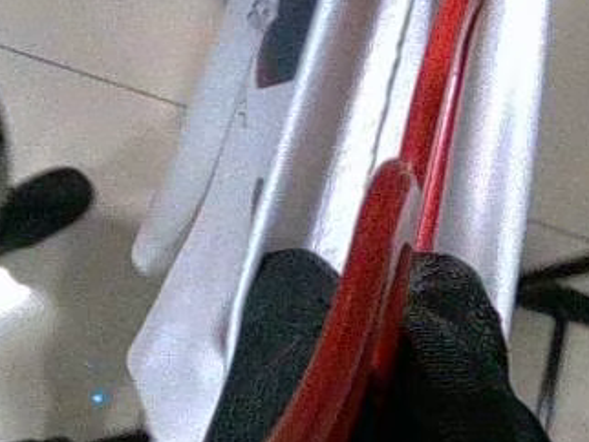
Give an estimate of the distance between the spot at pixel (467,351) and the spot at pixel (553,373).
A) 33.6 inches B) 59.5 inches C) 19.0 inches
A) 33.6 inches
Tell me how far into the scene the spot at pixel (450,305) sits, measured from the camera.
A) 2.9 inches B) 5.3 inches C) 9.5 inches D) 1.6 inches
A) 2.9 inches
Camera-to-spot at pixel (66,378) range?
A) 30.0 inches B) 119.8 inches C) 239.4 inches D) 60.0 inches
A) 30.0 inches
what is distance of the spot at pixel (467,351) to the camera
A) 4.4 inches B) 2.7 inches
B) 2.7 inches
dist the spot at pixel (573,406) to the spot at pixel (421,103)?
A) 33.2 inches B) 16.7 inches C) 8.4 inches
A) 33.2 inches
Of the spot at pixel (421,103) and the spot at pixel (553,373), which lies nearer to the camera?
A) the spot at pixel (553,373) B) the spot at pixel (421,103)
B) the spot at pixel (421,103)
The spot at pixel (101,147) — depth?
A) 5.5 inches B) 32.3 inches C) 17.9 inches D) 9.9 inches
B) 32.3 inches
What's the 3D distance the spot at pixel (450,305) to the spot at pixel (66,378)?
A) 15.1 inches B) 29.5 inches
B) 29.5 inches
